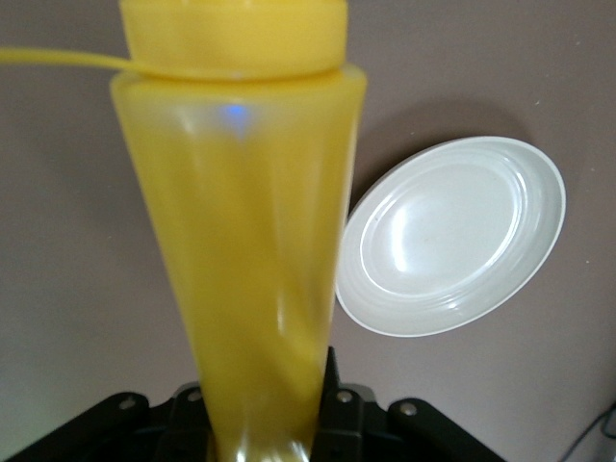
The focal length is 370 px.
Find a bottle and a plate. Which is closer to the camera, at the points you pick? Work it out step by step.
Bottle: pixel (241, 120), depth ≈ 15.8 cm
Plate: pixel (454, 230), depth ≈ 31.9 cm
Depths: 15.8 < 31.9
Answer: bottle
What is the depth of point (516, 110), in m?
0.272
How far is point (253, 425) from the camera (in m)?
0.110
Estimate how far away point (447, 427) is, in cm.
10.0
